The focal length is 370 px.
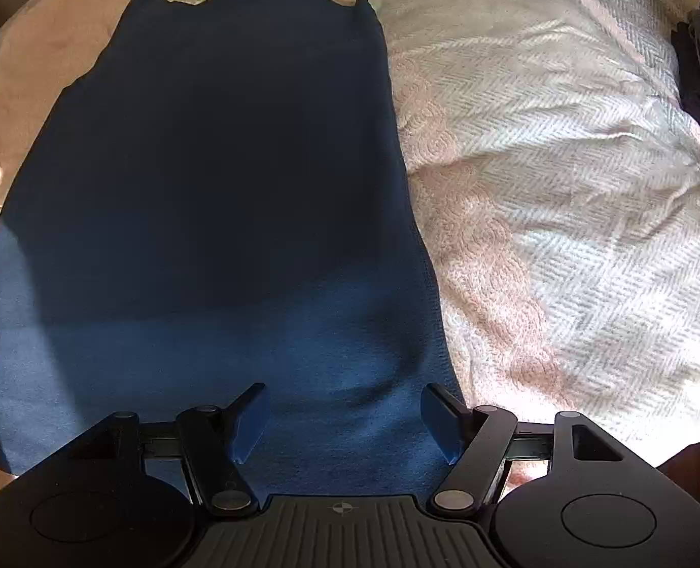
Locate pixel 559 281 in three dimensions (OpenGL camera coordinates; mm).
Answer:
(124, 3, -200)

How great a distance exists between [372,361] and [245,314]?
0.264 ft

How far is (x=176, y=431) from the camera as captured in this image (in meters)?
0.079

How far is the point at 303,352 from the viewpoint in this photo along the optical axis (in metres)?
0.210

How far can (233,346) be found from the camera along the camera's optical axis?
0.216m

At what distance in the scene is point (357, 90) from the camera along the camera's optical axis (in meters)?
0.267

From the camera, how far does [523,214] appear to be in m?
0.219

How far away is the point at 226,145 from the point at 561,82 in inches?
10.85

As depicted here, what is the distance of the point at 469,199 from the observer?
0.229 meters

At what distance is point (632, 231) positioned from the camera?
0.658 feet

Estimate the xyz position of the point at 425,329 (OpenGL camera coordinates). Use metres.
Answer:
(0.041, -0.025, -0.204)

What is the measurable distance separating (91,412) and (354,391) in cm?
19.2

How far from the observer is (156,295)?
0.235 m

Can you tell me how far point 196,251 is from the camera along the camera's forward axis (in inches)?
9.50

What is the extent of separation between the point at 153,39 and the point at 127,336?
359mm

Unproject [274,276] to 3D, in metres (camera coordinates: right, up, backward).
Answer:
(-0.045, 0.005, -0.227)

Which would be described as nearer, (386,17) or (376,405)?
(376,405)

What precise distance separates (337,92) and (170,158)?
144 mm

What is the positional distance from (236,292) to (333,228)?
0.071 m

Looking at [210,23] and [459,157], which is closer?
[459,157]
